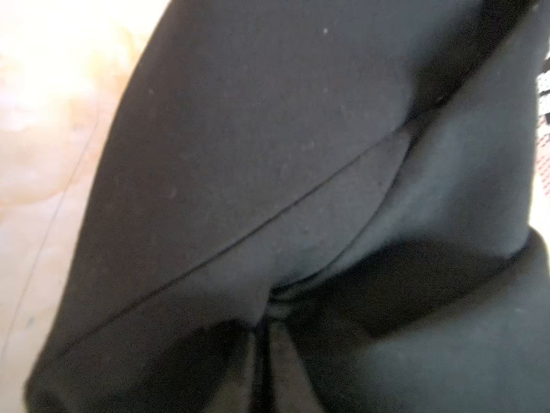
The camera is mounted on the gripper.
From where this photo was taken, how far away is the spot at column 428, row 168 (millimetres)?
It's 89 mm away.
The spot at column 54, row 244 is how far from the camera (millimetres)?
It's roughly 76 mm from the lens.
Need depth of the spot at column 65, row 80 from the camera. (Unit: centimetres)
8.3 cm or so.
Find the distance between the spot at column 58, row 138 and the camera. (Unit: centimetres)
The spot at column 58, row 138 sits about 8.0 cm away.
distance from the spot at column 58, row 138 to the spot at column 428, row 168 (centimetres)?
Estimated: 13.7 cm.
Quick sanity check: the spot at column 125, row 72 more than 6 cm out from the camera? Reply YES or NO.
YES
